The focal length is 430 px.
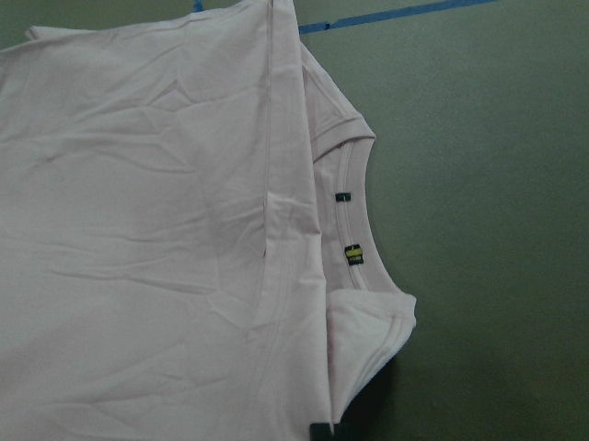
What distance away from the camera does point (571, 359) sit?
279mm

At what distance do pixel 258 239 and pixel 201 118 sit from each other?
0.132 metres

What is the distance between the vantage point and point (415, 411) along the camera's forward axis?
0.923 feet

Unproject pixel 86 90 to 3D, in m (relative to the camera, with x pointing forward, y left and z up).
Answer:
(0.410, 0.201, 0.124)

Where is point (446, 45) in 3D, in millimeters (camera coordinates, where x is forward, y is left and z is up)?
(375, -133, 154)

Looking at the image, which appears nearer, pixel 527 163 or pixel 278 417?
pixel 278 417

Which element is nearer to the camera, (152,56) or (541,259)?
(541,259)

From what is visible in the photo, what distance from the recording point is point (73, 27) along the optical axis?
450 mm

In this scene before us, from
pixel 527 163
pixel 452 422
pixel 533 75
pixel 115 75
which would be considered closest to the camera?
pixel 452 422

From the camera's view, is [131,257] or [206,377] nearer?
[206,377]

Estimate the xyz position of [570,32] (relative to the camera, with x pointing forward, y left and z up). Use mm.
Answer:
(363, -235, 160)

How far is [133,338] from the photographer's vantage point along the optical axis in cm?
31.2

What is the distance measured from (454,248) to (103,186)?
11.54 inches

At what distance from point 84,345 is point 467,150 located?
1.082ft

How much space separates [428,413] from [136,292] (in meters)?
0.226

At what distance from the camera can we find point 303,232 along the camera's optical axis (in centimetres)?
31.5

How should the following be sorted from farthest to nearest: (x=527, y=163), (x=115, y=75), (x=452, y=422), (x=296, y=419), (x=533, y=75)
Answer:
(x=115, y=75), (x=533, y=75), (x=527, y=163), (x=452, y=422), (x=296, y=419)

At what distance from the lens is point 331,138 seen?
1.173ft

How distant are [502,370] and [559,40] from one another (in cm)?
27.9

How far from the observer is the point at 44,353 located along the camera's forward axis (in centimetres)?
31.5

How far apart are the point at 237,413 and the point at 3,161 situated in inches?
12.80

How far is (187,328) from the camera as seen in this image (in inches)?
12.15

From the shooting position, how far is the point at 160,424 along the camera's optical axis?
0.931 ft
